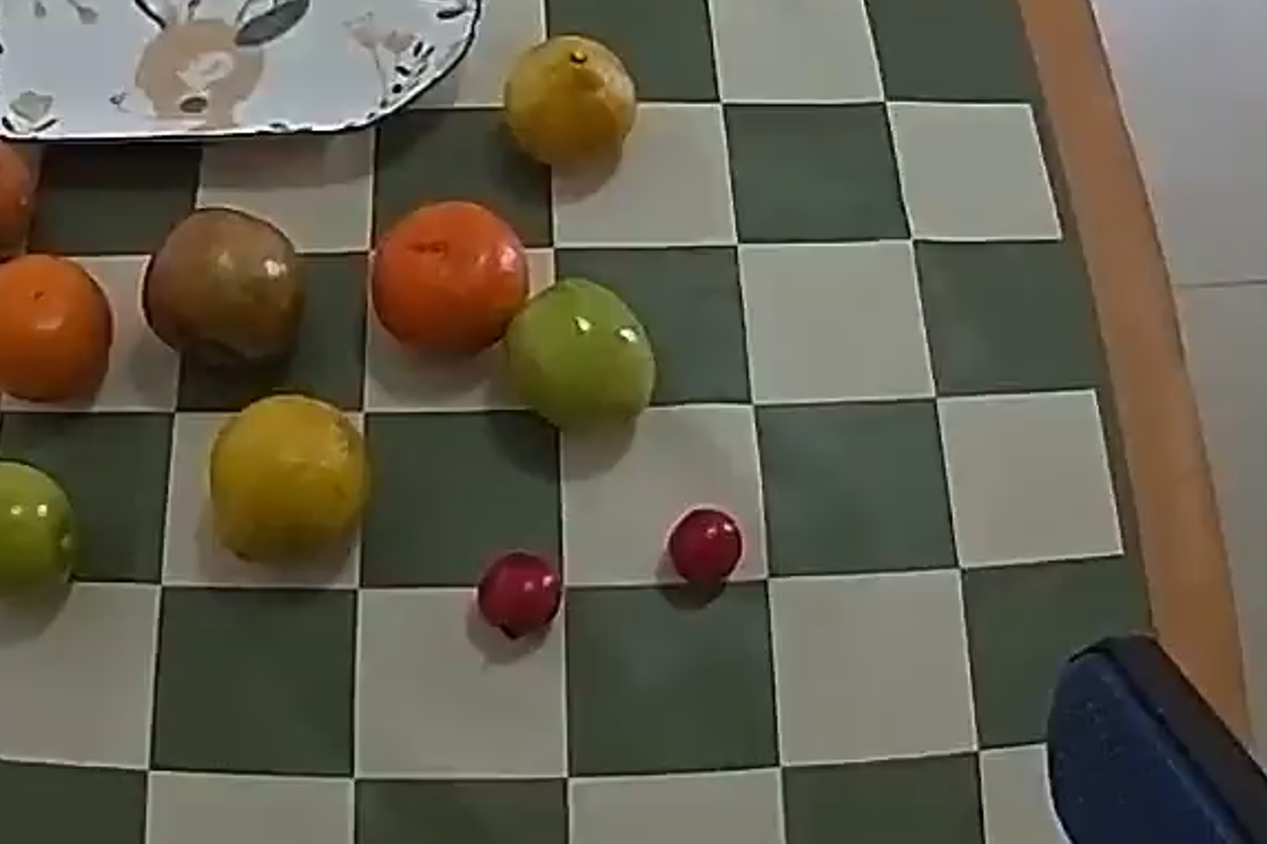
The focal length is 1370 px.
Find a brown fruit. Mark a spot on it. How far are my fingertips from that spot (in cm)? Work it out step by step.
Where the fingertips would meet: pixel (489, 631), depth ~ 12.9 cm
Brown fruit: pixel (224, 282), depth ~ 53.0 cm
Forward = object depth - fingertip depth = 53.0 - 12.9 = 40.1 cm
Right of the fingertips ~ -10.0 cm
Down from the fingertips ~ -2.6 cm
Total distance = sqrt(forward**2 + right**2 + down**2) = sqrt(40.1**2 + (-10.0)**2 + (-2.6)**2) = 41.4 cm
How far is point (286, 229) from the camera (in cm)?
59.9
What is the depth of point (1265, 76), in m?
1.51
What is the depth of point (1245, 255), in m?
1.39
